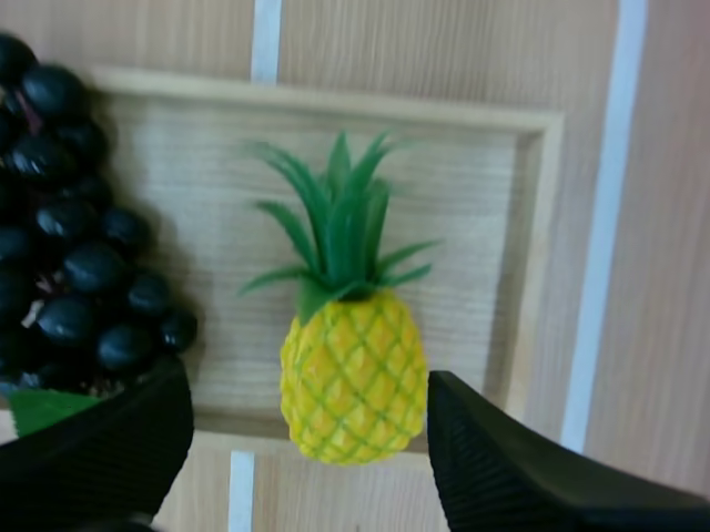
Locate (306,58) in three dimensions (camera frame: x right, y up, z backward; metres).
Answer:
(-0.023, 0.097, -0.195)

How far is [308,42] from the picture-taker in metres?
0.194

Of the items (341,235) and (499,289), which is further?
(499,289)

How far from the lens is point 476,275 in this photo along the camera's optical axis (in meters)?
0.197

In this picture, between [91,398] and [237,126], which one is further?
[237,126]

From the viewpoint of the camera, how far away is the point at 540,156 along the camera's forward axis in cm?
17.7

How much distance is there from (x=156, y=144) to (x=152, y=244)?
0.045m

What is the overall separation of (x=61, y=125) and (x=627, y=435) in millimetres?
293

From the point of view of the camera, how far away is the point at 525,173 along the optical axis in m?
0.190

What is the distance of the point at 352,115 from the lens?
0.180 metres

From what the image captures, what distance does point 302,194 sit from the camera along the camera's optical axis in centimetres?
15.2

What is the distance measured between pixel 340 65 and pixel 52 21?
5.26 inches

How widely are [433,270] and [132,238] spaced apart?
131 mm

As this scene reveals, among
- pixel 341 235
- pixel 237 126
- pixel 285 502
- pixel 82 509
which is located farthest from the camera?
pixel 285 502

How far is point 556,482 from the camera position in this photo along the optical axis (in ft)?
0.199

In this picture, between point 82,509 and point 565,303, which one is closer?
point 82,509

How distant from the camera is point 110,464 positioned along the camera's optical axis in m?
0.079

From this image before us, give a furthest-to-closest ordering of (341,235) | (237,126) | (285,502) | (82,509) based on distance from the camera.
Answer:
1. (285,502)
2. (237,126)
3. (341,235)
4. (82,509)

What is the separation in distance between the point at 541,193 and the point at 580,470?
0.444ft

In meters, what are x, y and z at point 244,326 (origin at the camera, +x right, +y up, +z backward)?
(-0.053, -0.026, -0.202)

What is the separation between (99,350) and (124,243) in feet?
0.147

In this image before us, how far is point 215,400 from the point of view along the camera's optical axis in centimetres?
20.6

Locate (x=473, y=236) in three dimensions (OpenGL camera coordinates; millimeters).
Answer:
(52, 15, -195)
